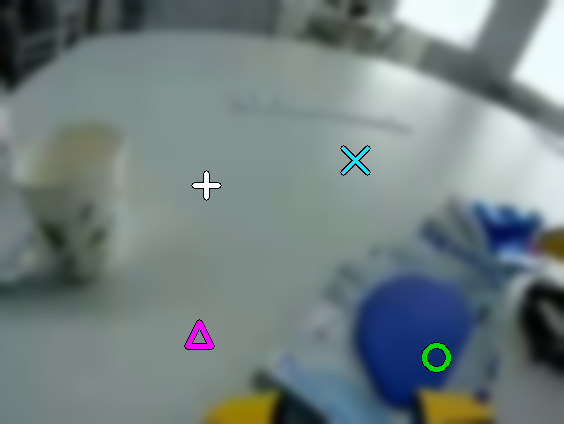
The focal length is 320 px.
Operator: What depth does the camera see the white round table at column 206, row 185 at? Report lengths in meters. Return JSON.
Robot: {"answer_m": 0.271}
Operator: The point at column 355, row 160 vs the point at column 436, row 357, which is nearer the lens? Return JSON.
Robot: {"answer": "point at column 436, row 357"}
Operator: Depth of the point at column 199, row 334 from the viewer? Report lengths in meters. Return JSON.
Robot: {"answer_m": 0.167}
